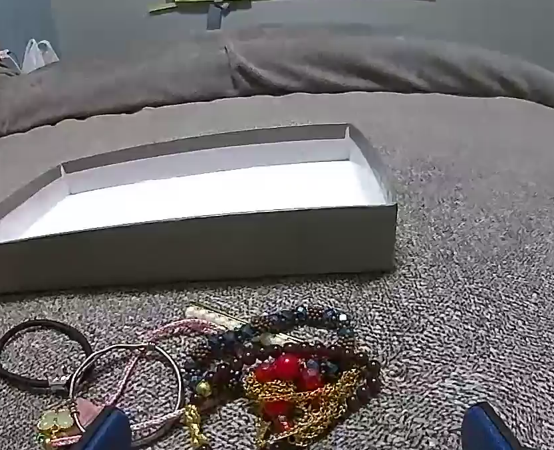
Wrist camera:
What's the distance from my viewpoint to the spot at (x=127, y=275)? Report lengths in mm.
approximately 210 millimetres
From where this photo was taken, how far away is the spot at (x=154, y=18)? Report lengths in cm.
approximately 219.2 centimetres
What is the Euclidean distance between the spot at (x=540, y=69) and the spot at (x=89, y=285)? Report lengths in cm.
approximately 88.9 centimetres
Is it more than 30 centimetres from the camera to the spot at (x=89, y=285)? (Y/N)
N
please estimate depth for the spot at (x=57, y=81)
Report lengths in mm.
approximately 989 millimetres
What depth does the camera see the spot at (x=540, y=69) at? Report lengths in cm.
approximately 69.2 centimetres
